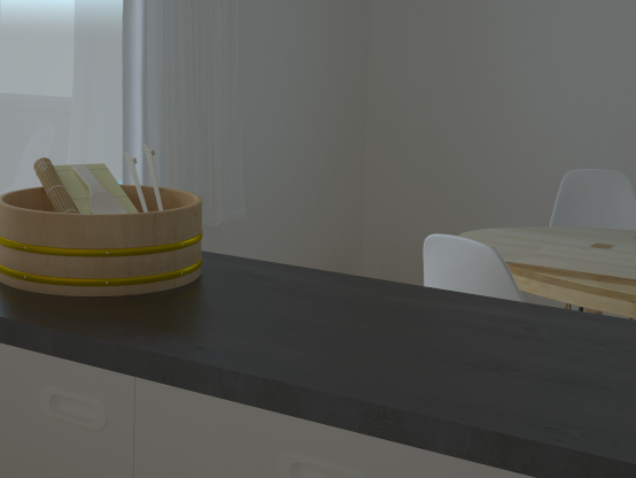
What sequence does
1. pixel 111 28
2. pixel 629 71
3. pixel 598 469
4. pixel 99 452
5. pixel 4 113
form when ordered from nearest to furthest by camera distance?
1. pixel 598 469
2. pixel 99 452
3. pixel 4 113
4. pixel 111 28
5. pixel 629 71

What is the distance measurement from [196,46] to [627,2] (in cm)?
219

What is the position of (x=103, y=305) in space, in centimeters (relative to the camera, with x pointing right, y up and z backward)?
(-35, -11, -165)

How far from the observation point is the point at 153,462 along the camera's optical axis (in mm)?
1449

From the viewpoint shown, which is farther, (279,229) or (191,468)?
(279,229)

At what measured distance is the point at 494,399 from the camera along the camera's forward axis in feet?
4.25

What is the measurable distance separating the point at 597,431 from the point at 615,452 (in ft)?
0.19

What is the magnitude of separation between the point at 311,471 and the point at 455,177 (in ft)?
13.8

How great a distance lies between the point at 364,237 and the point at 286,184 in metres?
0.94

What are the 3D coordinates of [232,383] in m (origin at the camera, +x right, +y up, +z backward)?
(-0.11, -0.19, -1.36)

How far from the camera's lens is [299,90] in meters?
4.95

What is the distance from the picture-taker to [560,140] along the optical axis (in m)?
5.13

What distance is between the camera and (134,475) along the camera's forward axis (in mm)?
1470

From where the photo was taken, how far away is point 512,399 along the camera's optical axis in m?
1.30

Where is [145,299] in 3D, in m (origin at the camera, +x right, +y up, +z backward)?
(-0.29, -0.10, -1.70)

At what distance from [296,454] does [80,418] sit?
0.37 metres

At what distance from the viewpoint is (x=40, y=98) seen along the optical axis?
355 centimetres

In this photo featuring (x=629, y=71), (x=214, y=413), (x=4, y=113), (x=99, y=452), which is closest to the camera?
(x=214, y=413)

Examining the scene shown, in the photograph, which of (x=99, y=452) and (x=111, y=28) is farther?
(x=111, y=28)

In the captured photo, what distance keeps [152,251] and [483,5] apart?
386 centimetres

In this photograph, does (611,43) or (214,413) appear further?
(611,43)

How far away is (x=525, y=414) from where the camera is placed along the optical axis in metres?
1.25

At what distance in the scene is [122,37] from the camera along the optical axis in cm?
371
